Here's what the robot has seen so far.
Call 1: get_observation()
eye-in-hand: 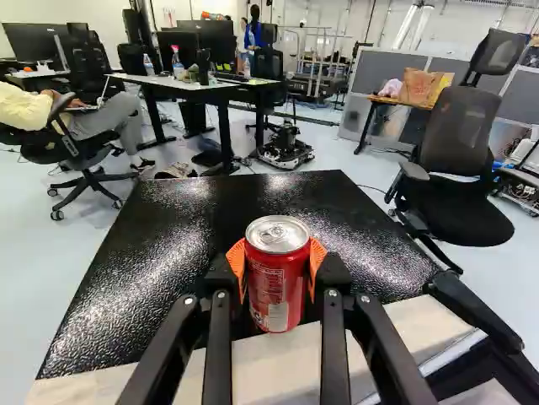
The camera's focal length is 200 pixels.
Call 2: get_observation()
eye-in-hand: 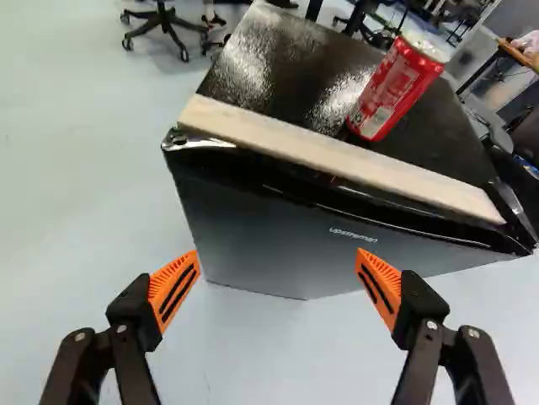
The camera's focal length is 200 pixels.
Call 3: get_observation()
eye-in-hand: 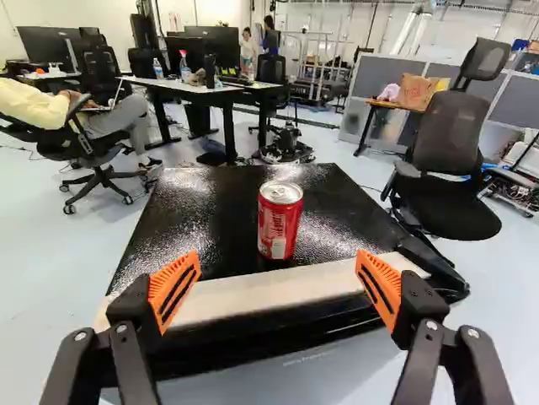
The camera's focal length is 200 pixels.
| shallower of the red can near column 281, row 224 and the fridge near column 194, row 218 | The red can |
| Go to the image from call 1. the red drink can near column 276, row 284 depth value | 16.5 cm |
